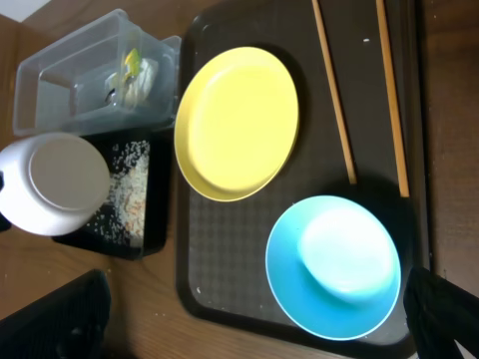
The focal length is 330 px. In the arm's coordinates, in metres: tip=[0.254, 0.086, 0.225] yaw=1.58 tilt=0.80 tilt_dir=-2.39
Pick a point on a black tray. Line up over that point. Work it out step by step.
Black tray: pixel (226, 294)
Spot straight below the gripper: (394, 250)
Error right in the picture ≈ -0.201 m
Error up in the picture ≈ -0.067 m
Picture right, in the arm's axes = (cos(yaw), sin(yaw)) = (cos(1.58), sin(1.58)) = (-0.009, 1.000)
Picture up, in the arm's axes = (-sin(yaw), cos(yaw)) = (-1.000, -0.009)
Move = error right * picture right + error up * picture up = -0.201 * (-0.009, 1.000) + (-0.067) * (-1.000, -0.009) = (0.069, -0.200) m
New position = tip + move = (0.254, 0.086) + (0.069, -0.200) = (0.323, -0.114) m
Length of the move = sqrt(0.069^2 + (-0.200)^2) = 0.212 m
Lined up before moving (within 0.02 m)? 0.212 >= 0.02, so no
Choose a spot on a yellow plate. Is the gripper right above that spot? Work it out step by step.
Yellow plate: pixel (237, 120)
Spot straight below the gripper: (394, 250)
Error right in the picture ≈ -0.182 m
Error up in the picture ≈ 0.145 m
Picture right, in the arm's axes = (cos(yaw), sin(yaw)) = (cos(1.58), sin(1.58)) = (-0.009, 1.000)
Picture up, in the arm's axes = (-sin(yaw), cos(yaw)) = (-1.000, -0.009)
Move = error right * picture right + error up * picture up = -0.182 * (-0.009, 1.000) + 0.145 * (-1.000, -0.009) = (-0.143, -0.183) m
New position = tip + move = (0.254, 0.086) + (-0.143, -0.183) = (0.111, -0.097) m
Length of the move = sqrt((-0.143)^2 + (-0.183)^2) = 0.232 m
Lined up (within 0.02 m)? 0.232 >= 0.02, so no
